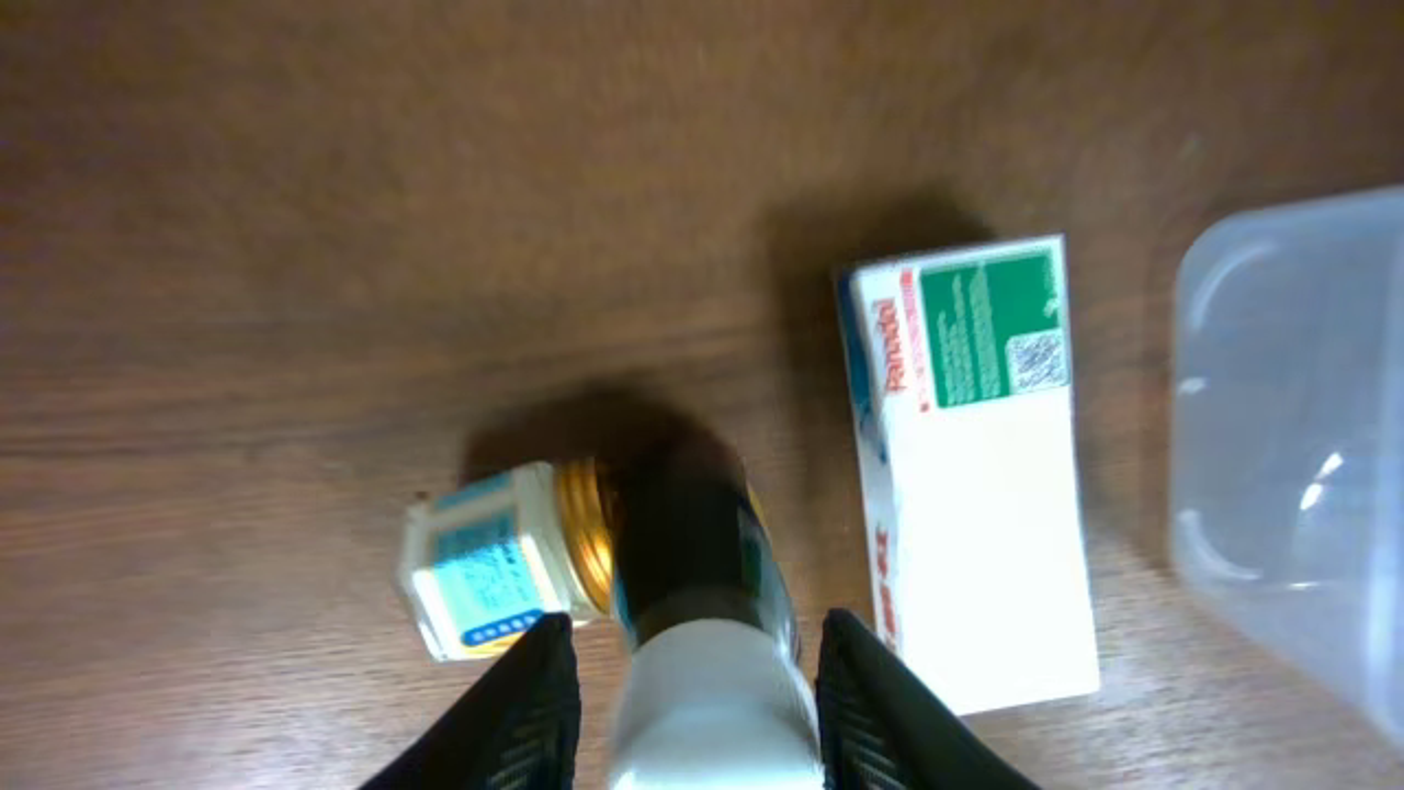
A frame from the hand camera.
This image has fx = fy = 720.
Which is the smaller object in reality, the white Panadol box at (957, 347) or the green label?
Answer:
green label
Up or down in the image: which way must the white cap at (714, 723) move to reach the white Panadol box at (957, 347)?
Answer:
up
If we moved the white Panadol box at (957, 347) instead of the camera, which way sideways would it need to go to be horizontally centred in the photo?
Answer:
left
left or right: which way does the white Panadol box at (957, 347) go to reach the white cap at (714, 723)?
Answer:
left
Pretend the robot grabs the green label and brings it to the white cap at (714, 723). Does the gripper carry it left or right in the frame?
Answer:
left
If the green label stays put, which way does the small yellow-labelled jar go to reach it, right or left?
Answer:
right
